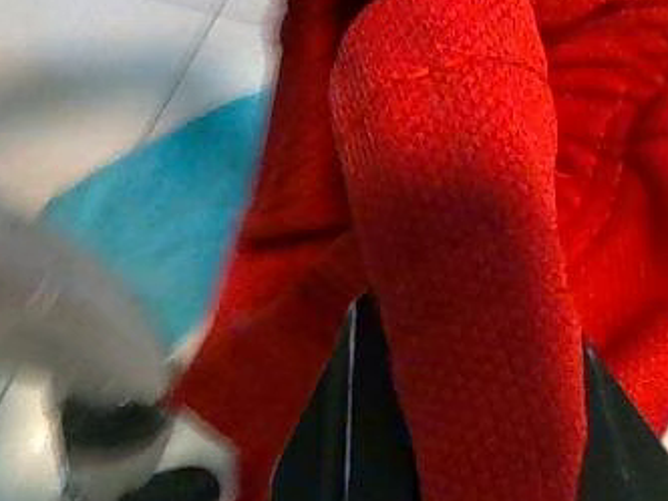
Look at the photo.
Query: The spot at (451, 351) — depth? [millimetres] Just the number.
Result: 68
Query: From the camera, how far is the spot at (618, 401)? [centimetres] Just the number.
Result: 7.1
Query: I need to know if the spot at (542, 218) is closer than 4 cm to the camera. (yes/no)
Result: No
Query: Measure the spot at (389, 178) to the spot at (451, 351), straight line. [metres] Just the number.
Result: 0.016
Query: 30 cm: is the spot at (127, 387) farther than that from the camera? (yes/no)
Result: Yes
